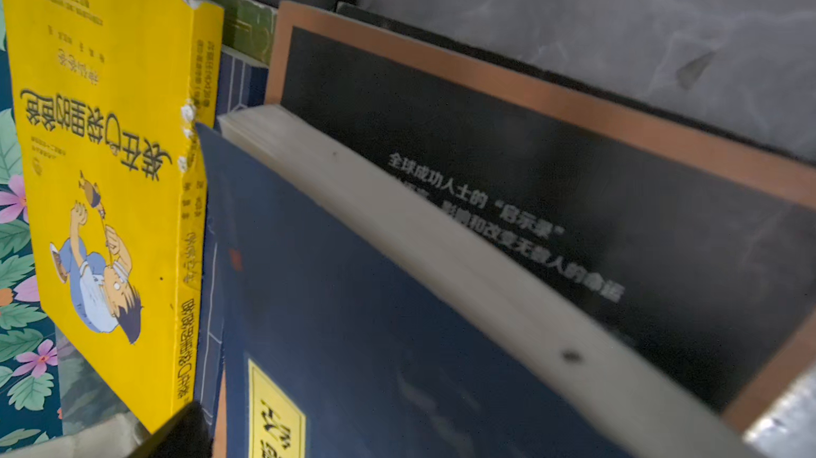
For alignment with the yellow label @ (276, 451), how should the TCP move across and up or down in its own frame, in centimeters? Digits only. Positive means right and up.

(-3.3, -3.3)

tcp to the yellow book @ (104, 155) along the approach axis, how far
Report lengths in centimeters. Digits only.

8.4

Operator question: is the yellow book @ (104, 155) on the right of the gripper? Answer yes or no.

no

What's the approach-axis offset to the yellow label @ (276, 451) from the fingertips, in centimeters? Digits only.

1.3

